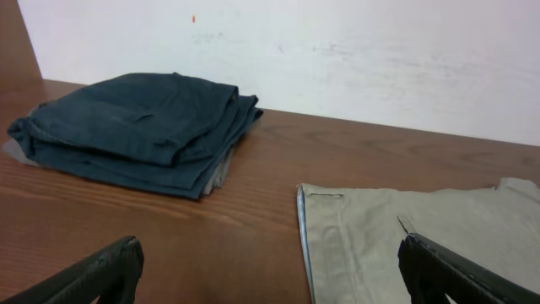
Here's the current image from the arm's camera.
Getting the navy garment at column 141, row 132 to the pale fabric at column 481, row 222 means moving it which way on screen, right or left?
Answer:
right
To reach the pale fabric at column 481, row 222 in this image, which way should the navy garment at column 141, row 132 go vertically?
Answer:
down
